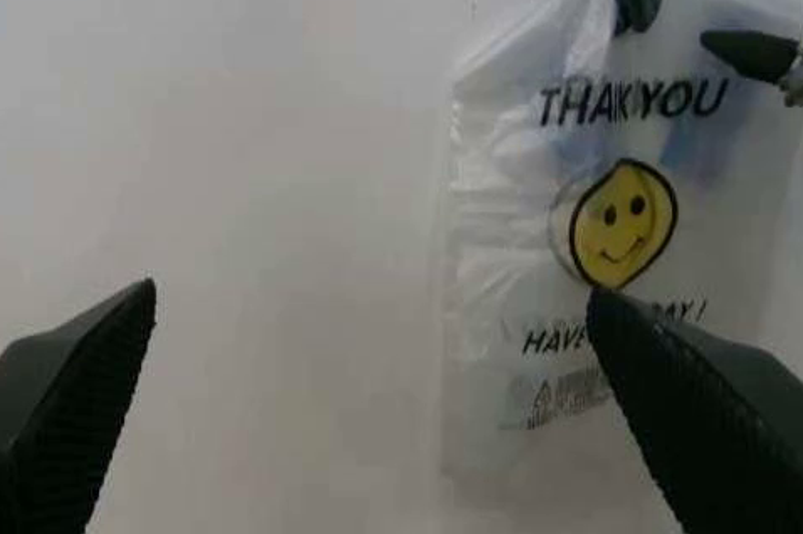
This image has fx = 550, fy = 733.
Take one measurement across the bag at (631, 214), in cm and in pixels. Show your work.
Real size ≈ 31.3 cm
Opposite edges: (445, 211), (776, 217)
Size in the image = √((776 − 445)² + (217 − 211)²) = 331 px
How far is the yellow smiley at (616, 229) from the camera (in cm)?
49.2
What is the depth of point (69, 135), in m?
0.47
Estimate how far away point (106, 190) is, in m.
0.48
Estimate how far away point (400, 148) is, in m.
0.48
